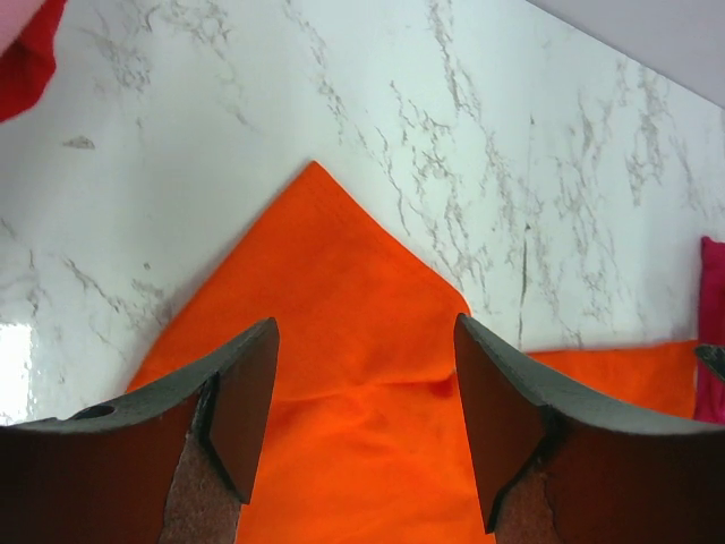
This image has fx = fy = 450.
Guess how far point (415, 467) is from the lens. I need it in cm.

about 29.0 centimetres

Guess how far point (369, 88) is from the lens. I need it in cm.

about 27.4 centimetres

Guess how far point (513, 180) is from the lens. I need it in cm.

about 33.8 centimetres

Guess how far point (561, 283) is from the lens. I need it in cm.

about 36.9 centimetres

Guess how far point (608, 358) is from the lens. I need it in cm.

about 39.2 centimetres

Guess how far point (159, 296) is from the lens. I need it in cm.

about 21.8 centimetres

